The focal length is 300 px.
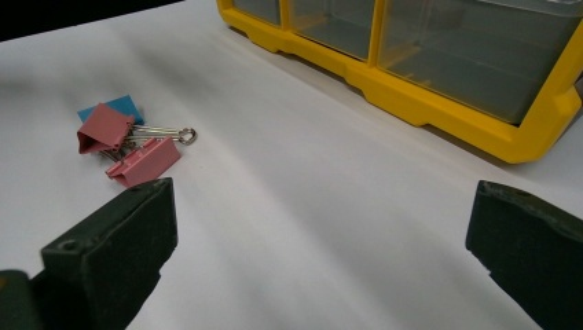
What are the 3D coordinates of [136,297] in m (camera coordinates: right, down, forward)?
(-0.035, 0.030, 0.067)

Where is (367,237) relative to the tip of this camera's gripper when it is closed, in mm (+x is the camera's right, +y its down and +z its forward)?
(33, 32, 49)

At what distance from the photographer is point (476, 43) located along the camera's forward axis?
0.587 feet

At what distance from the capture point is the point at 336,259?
0.505ft

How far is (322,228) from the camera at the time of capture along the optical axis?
16.8 cm

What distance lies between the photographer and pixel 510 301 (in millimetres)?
133

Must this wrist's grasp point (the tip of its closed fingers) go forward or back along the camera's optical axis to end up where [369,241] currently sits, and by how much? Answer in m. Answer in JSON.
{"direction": "forward", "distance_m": 0.047}

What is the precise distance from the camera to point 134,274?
66mm

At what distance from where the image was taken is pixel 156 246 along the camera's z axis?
7.5cm

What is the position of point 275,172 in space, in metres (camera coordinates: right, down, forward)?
(-0.011, 0.005, 0.202)

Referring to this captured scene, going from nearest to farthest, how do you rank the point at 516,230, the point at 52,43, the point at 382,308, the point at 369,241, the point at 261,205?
the point at 516,230 < the point at 382,308 < the point at 369,241 < the point at 261,205 < the point at 52,43

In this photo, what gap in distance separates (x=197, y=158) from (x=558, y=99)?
219 millimetres

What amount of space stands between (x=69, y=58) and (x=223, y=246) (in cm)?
37.2

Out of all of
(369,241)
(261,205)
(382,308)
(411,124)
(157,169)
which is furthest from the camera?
(411,124)

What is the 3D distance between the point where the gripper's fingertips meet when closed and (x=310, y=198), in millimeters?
73

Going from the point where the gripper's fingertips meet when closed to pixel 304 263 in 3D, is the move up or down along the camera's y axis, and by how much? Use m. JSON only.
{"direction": "down", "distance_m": 0.044}

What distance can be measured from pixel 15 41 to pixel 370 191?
0.557 m

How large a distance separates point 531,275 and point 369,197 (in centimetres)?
11.0

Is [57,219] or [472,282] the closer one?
[472,282]

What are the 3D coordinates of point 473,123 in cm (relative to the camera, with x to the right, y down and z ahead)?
(11.6, -2.7, 19.0)

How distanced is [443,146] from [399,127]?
0.114 feet

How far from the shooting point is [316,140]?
0.732ft

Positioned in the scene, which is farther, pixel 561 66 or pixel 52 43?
pixel 52 43

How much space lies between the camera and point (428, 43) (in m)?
0.203

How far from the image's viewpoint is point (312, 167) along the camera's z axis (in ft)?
0.670

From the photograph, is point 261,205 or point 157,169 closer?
point 261,205

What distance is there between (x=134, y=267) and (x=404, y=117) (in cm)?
21.3
